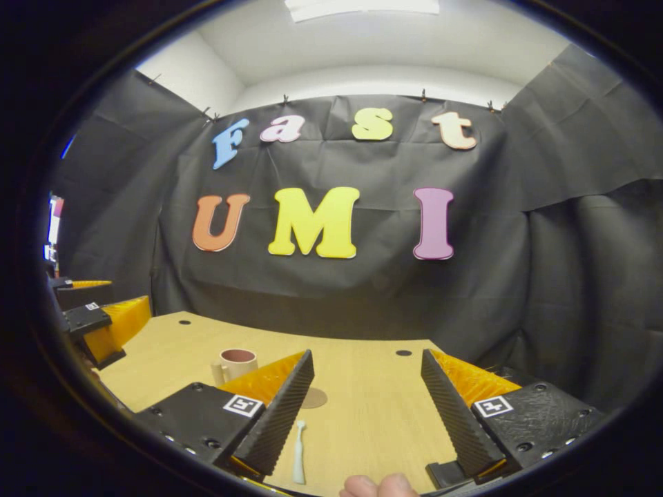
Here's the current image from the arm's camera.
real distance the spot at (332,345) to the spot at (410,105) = 135.3 cm
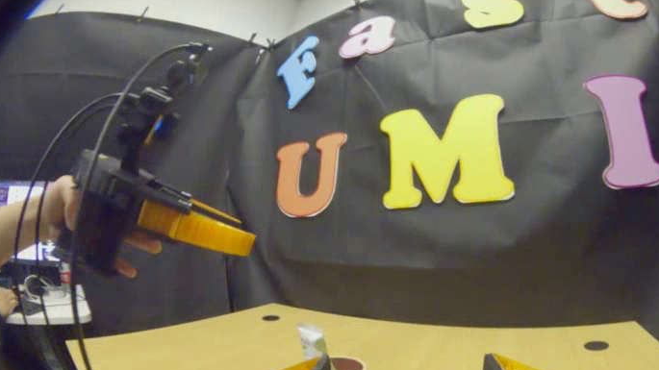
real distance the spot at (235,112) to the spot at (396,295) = 123.9 cm
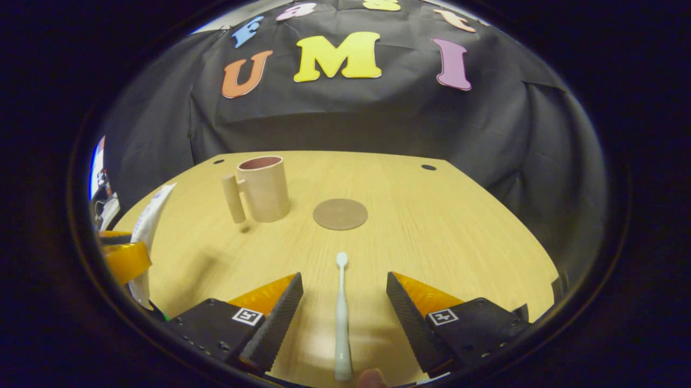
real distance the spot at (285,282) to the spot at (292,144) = 69.6 cm
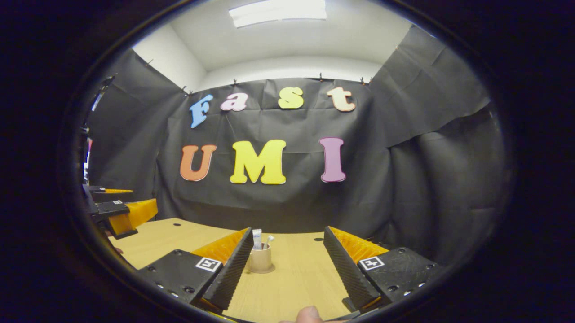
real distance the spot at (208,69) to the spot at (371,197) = 320.4 cm
